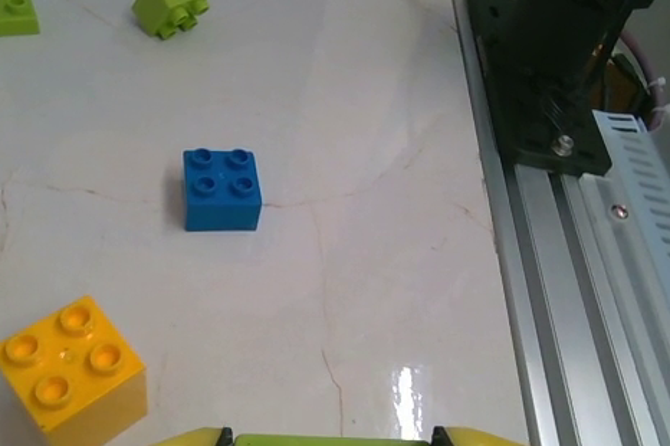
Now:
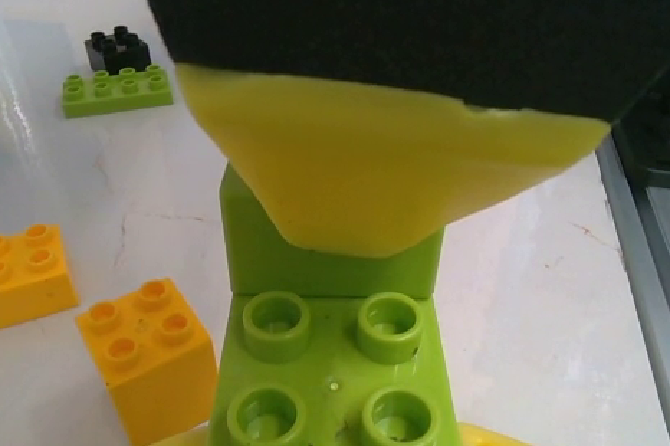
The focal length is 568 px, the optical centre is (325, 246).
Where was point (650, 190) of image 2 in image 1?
[517, 168]
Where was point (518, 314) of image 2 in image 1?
[409, 298]
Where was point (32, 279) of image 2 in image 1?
out of view
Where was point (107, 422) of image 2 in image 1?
[24, 437]
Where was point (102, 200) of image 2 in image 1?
out of view
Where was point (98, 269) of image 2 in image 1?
out of view
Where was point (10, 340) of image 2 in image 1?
out of view
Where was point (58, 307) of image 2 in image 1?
out of view
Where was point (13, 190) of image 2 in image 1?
out of view
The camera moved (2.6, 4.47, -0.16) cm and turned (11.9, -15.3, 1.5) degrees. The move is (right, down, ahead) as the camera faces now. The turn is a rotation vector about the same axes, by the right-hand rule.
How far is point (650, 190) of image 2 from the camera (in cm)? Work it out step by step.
Match in image 1: (517, 168)
Lens distortion: small
Without the rotation = (517, 168) rotated by (-11.9, 15.3, -1.5) degrees = (705, 277)
Shift in y = 277 − 190 = 87 px
Pixels from centre = 277 − 246 = 31 px
Depth = (focal length × move down − pixels from centre × move ahead) ÷ shift = (568 × 4.47 − 31 × (-0.16)) ÷ 87 = (2538.96 − (-4.96)) ÷ 87 = 2543.92 ÷ 87 = 29.2 cm
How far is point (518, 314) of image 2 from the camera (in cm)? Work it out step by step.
Match in image 1: (409, 298)
Lens distortion: small
Without the rotation = (409, 298) rotated by (-11.9, 15.3, -1.5) degrees = (586, 427)
Shift in y = 427 − 314 = 113 px
Pixels from centre = 427 − 246 = 181 px
Depth = (focal length × move down − pixels from centre × move ahead) ÷ shift = (568 × 4.47 − 181 × (-0.16)) ÷ 113 = (2538.96 − (-28.96)) ÷ 113 = 2567.92 ÷ 113 = 22.7 cm
